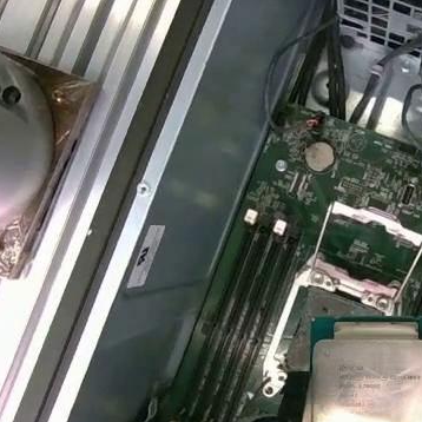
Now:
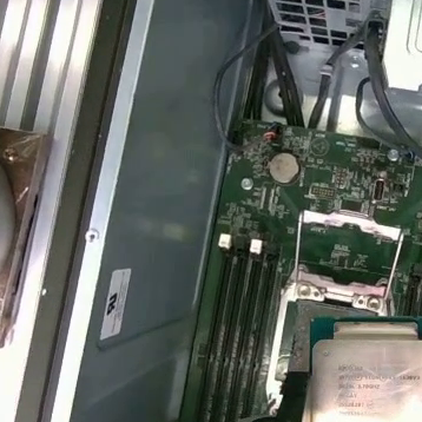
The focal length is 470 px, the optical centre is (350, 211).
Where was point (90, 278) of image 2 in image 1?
[134, 228]
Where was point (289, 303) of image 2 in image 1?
[300, 288]
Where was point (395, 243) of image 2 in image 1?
[414, 249]
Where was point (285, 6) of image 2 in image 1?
[351, 1]
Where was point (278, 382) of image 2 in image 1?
[276, 362]
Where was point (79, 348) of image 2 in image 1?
[113, 290]
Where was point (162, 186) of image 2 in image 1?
[207, 153]
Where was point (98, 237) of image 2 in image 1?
[149, 191]
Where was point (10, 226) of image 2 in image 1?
[46, 165]
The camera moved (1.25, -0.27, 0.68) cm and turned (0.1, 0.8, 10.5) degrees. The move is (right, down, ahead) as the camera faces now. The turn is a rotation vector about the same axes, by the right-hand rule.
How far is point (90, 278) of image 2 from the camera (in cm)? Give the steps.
In image 1: (134, 228)
Lens distortion: small
Corrected for the turn = (134, 228) rotated by (-0.1, -0.8, -10.5) degrees = (133, 269)
Shift in x = 133 − 90 = 43 px
Pixels from centre = 133 − 350 = -217 px
Depth = (focal length × move right − pixels from centre × move ahead) ÷ shift = (470 × 1.25 − (-217) × 0.68) ÷ 43 = (587.5 − (-147.56)) ÷ 43 = 735.06 ÷ 43 = 17.1 cm
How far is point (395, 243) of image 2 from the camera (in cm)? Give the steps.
In image 1: (414, 249)
Lens distortion: small
Corrected for the turn = (414, 249) rotated by (-0.1, -0.8, -10.5) degrees = (413, 238)
Shift in x = 413 − 395 = 18 px
Pixels from centre = 413 − 350 = 63 px
Depth = (focal length × move right − pixels from centre × move ahead) ÷ shift = (470 × 1.25 − 63 × 0.68) ÷ 18 = (587.5 − 42.84) ÷ 18 = 544.66 ÷ 18 = 30.3 cm
